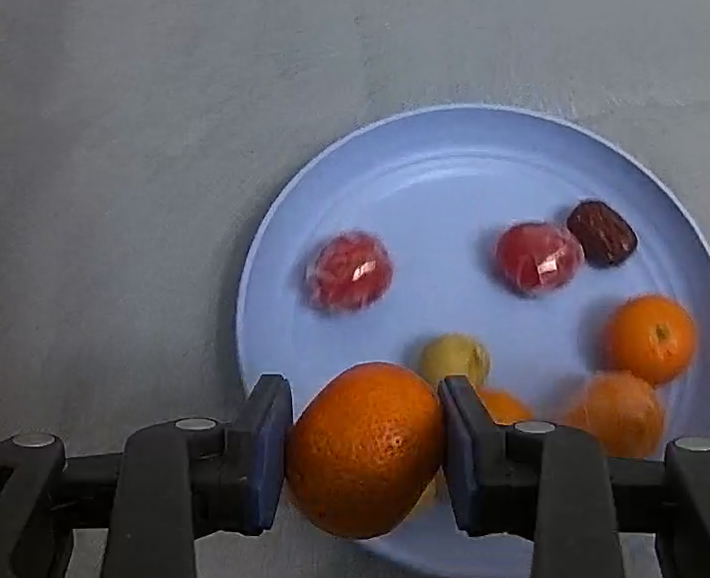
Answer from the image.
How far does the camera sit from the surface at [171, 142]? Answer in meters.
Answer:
Approx. 0.328 meters.
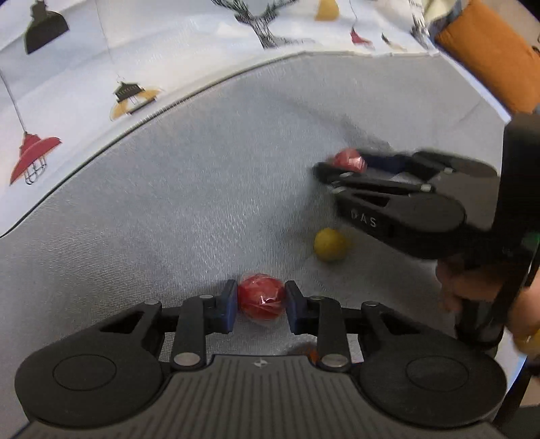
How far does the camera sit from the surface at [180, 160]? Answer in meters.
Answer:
Approx. 0.196 meters.
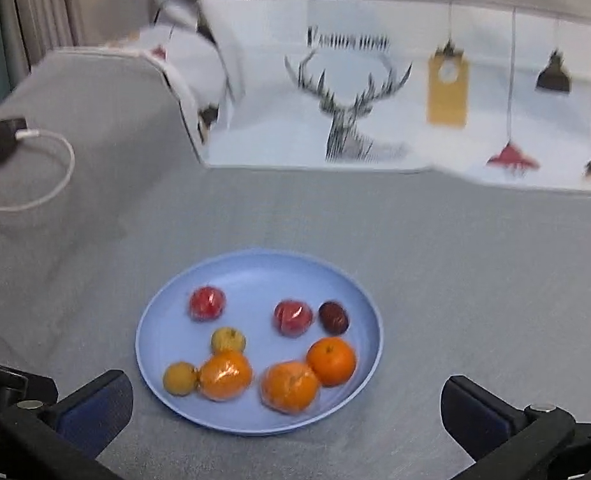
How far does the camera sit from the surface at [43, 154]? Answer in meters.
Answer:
Approx. 0.397 meters.
